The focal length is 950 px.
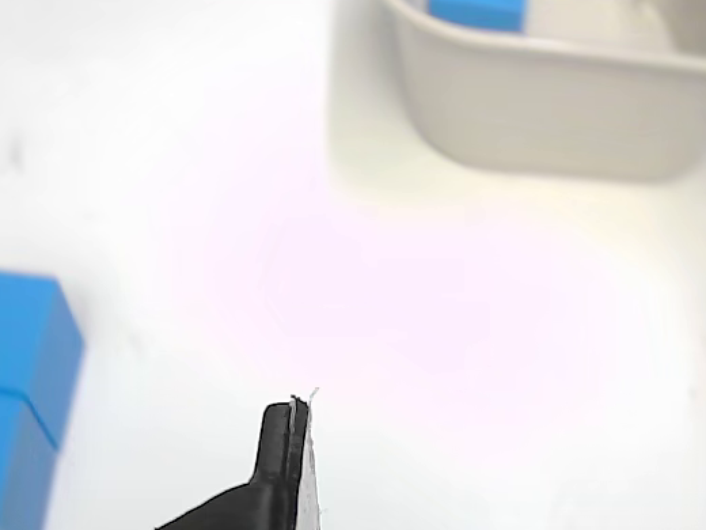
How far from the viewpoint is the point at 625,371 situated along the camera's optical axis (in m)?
0.379

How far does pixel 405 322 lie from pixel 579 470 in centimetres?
9.5

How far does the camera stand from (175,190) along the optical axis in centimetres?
42.7

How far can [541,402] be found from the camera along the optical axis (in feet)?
1.212

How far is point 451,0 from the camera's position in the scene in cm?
44.1

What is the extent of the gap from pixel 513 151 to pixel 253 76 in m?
0.140

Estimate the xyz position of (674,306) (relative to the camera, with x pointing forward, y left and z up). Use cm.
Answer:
(40.0, -14.3, -1.8)

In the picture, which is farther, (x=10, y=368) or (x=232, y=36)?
(x=232, y=36)

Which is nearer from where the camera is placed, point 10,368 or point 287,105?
point 10,368

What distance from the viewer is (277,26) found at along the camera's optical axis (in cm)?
49.4

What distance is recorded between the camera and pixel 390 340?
1.263ft

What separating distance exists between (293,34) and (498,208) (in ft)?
0.503

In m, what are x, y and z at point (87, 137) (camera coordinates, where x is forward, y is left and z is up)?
(0.445, 0.133, 0.063)

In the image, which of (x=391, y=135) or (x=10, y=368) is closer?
(x=10, y=368)

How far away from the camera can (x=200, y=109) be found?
457 millimetres

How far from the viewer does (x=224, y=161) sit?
0.438 m

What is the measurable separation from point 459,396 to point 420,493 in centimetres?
4.6

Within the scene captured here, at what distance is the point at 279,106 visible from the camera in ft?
1.509

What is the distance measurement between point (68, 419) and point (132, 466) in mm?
35

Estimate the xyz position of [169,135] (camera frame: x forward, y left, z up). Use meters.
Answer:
(0.447, 0.090, 0.063)

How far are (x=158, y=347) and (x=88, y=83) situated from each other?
16.7cm
